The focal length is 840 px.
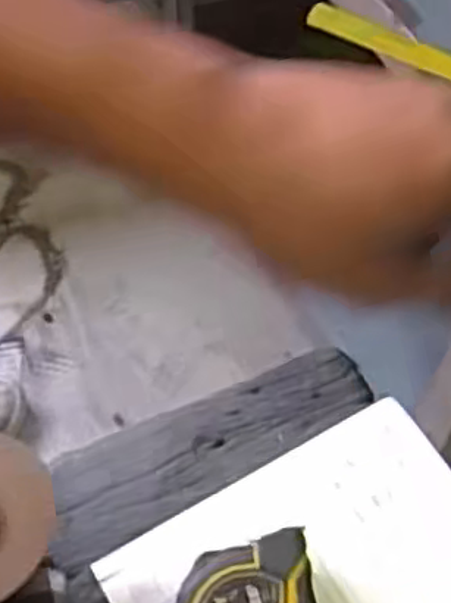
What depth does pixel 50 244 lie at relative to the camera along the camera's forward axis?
43.63 inches

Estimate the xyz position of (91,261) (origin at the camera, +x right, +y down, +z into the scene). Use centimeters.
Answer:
(-17.2, -5.3, 109.6)

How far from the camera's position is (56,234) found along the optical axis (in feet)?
3.686

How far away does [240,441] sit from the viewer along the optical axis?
537 millimetres

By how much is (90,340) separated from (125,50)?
2.530ft

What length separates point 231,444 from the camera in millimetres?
536

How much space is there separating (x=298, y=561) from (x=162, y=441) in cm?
13.5

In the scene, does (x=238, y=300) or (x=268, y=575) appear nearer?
(x=268, y=575)

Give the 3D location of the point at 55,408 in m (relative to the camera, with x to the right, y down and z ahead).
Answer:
(-0.198, 0.124, 0.995)

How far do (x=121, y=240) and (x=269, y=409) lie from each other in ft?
1.988

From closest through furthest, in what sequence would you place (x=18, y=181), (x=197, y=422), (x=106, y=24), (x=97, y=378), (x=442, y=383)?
(x=106, y=24) → (x=197, y=422) → (x=442, y=383) → (x=97, y=378) → (x=18, y=181)

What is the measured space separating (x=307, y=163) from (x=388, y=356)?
69.3 centimetres

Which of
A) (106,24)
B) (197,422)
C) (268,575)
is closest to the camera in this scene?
(106,24)

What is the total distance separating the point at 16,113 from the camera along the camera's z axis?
30.9cm

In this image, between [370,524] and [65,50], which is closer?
[65,50]

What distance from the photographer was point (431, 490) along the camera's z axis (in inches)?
19.38

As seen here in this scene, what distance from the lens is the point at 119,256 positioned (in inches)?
43.24

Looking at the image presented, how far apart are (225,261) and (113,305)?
0.151 m

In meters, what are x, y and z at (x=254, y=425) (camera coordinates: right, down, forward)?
(0.019, 0.080, 0.544)

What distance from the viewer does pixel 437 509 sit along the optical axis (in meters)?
0.486

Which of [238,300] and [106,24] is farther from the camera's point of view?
[238,300]

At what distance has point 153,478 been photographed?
52.4 cm

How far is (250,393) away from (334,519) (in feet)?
0.349
